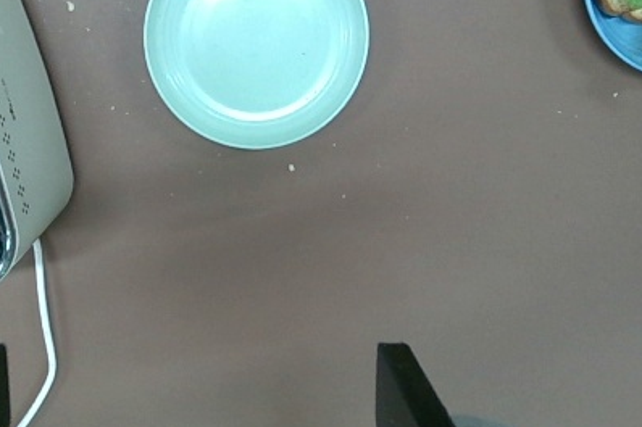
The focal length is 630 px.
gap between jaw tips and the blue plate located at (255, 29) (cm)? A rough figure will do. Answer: About 43 cm.
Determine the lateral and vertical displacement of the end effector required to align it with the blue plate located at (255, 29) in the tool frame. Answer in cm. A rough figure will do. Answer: 3 cm to the right and 11 cm up.
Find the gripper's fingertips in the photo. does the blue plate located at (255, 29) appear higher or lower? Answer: Higher.
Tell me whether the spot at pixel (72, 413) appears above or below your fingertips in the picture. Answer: Below.
